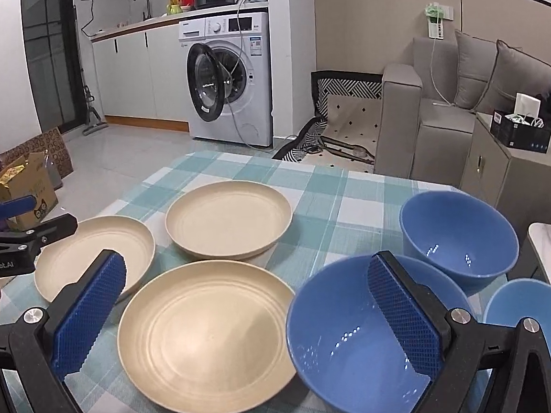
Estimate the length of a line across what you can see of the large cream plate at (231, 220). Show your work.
Actual size ≈ 19.4 cm
Opposite edges: (166, 217), (290, 221)
Apparent size = √((290 - 166)² + (221 - 217)²) = 124 px
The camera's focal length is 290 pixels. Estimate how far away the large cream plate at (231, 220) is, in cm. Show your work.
Distance from the camera = focal length · actual size / apparent size = 290 · 19.4 / 124 = 45.4 cm
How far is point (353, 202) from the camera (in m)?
0.489
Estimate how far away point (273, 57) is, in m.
1.583
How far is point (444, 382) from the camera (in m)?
0.041
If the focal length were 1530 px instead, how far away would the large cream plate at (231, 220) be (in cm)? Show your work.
Distance from the camera = focal length · actual size / apparent size = 1530 · 19.4 / 124 = 239.4 cm
